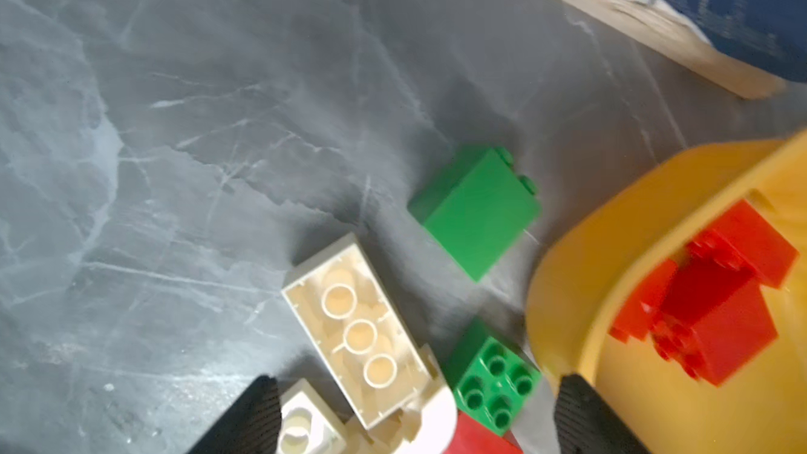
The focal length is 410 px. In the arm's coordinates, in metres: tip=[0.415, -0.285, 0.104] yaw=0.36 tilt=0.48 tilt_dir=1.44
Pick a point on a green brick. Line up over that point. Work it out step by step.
Green brick: pixel (475, 207)
Spot straight below the gripper: (382, 299)
Offset right in the image ~ 0.034 m
Offset up in the image ~ 0.034 m
Image right, in the arm's axes = (cos(yaw), sin(yaw)) = (cos(0.36), sin(0.36)) = (0.936, 0.352)
Image up, in the arm's axes = (-sin(yaw), cos(yaw)) = (-0.352, 0.936)
Move = offset right * image right + offset up * image up = 0.034 * (0.936, 0.352) + 0.034 * (-0.352, 0.936) = (0.020, 0.044) m
New position = tip + move = (0.415, -0.285) + (0.020, 0.044) = (0.435, -0.241) m
Length of the move = sqrt(0.020**2 + 0.044**2) = 0.048 m
Already lined up (within 0.02 m)? 0.048 >= 0.02, so no
